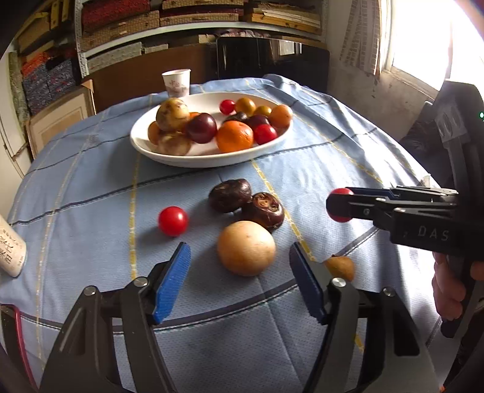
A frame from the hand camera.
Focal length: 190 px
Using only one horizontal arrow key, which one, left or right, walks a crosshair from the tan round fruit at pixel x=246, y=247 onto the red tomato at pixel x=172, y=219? Left.
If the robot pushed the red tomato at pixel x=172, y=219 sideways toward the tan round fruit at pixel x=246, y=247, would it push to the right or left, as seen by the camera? Right.
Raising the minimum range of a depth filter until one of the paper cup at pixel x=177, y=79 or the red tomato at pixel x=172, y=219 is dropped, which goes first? The red tomato.
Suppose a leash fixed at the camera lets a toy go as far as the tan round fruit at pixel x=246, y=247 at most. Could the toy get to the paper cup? No.
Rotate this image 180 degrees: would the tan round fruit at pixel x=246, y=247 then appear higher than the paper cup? Yes.
